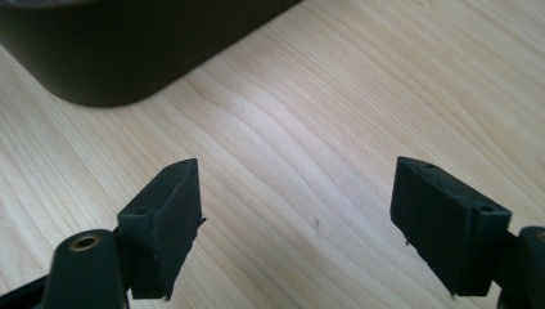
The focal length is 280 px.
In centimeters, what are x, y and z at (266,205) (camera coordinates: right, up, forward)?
(-0.3, -2.6, 14.3)

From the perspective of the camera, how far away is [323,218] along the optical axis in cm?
14.4

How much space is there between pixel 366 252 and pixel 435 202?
7.5 cm

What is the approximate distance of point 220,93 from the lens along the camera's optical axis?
0.544ft

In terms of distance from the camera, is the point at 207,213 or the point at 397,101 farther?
the point at 397,101

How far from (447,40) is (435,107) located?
6.9cm

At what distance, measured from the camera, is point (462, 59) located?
0.679ft

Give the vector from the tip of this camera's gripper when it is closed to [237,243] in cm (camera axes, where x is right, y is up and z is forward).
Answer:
(-2.6, -3.6, 2.2)

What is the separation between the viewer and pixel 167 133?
151mm

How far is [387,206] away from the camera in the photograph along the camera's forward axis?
15.2cm

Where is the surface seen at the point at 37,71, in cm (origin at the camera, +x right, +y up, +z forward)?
(-10.8, 3.8, 12.7)

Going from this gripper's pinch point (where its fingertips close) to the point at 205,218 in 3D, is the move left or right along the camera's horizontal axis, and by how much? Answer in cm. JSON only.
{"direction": "left", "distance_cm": 4.1}

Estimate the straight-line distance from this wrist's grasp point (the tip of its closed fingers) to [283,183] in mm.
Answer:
38

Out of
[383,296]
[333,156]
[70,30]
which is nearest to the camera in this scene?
[70,30]

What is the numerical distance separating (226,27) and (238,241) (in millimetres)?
121

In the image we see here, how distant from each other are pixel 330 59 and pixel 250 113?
0.233ft

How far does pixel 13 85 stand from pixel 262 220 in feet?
0.50

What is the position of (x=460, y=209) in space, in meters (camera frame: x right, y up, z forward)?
(0.045, -0.013, 0.066)

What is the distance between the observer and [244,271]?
130 millimetres

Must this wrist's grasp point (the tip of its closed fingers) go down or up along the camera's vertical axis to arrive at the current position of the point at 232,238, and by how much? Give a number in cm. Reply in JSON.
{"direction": "down", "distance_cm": 3.4}

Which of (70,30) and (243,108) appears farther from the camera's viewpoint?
(243,108)

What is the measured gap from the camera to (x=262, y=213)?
0.14 m

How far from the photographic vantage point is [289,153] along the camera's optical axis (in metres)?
0.16

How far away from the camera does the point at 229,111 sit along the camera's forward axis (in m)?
0.16

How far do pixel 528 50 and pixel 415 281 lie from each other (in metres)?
0.21

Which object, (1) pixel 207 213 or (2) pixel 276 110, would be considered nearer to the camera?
(1) pixel 207 213

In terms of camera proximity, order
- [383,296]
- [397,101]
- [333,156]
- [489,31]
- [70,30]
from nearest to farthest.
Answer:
[70,30] → [383,296] → [333,156] → [397,101] → [489,31]
